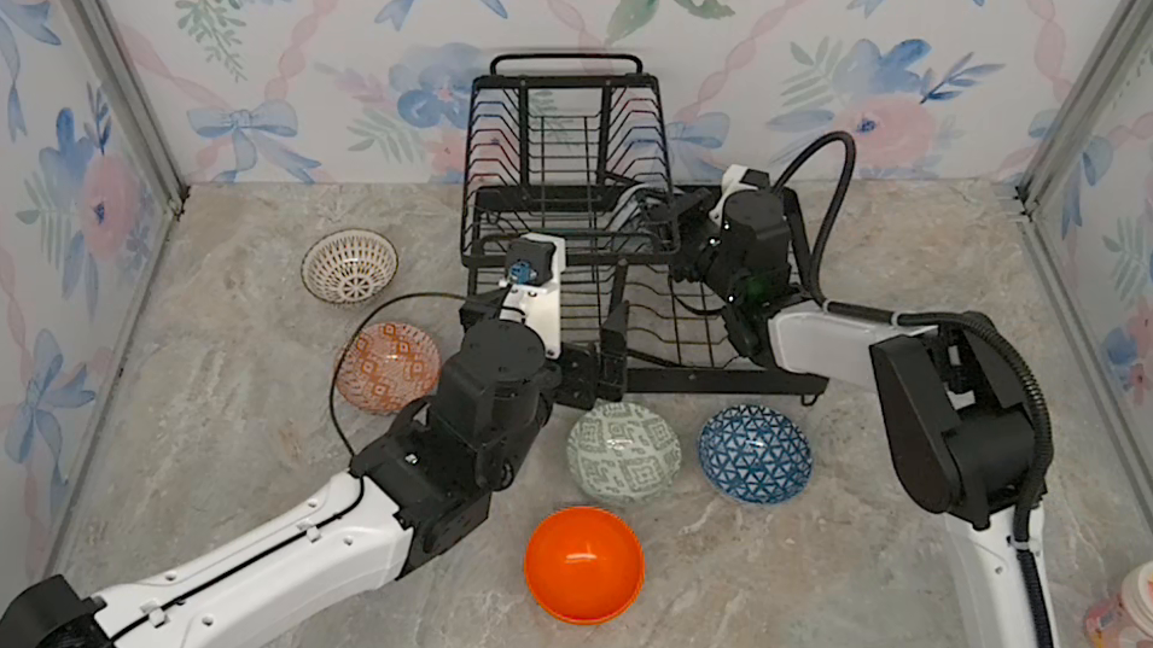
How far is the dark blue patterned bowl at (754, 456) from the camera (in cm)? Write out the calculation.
Physical span: about 10.5 cm
Endpoints: (754, 406), (754, 507)
Span in pixels = 507 - 406 = 101 px
Focal length: about 900 px
Distance from the camera = focal length * physical span / span in pixels = 900 * 10.5 / 101 = 93.6 cm
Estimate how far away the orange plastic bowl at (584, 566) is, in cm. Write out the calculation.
Physical span: about 11.2 cm
Endpoints: (530, 539), (638, 593)
Span in pixels = sqrt((638 - 530)^2 + (593 - 539)^2) = 121 px
Distance from the camera = focal length * physical span / span in pixels = 900 * 11.2 / 121 = 83.3 cm
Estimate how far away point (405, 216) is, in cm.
120.0
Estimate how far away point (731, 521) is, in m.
0.934
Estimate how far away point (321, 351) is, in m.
1.065
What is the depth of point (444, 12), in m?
1.054
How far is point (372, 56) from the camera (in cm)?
109.8
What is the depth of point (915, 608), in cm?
87.7
